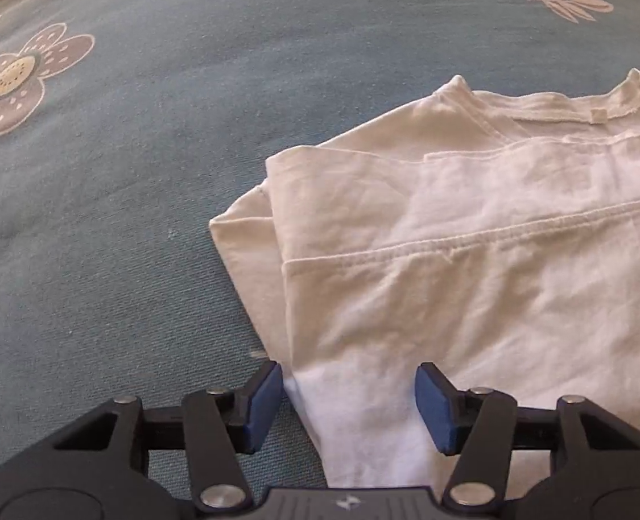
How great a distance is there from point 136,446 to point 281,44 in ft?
0.846

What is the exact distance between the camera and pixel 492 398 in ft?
0.323

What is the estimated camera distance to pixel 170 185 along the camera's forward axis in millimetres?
204

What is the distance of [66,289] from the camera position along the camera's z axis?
179 millimetres

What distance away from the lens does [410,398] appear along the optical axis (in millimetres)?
153

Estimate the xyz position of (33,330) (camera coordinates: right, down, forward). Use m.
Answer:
(-0.141, 0.033, 0.169)

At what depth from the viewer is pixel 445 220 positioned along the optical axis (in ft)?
0.607

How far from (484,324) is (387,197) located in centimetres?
7.2

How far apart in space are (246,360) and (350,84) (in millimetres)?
169

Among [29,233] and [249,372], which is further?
[29,233]

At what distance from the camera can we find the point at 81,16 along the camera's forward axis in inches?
12.16

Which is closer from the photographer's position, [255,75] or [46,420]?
[46,420]

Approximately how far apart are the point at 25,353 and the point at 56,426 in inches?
1.62

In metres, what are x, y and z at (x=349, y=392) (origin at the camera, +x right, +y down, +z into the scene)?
(0.011, 0.051, 0.156)

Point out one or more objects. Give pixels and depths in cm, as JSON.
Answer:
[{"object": "blue flowered bedspread", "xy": [124, 228], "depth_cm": 19.4}, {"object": "white T-shirt", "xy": [523, 258], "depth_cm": 17.8}]

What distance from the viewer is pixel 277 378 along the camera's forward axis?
0.137 m

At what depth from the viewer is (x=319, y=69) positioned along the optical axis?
0.244 m
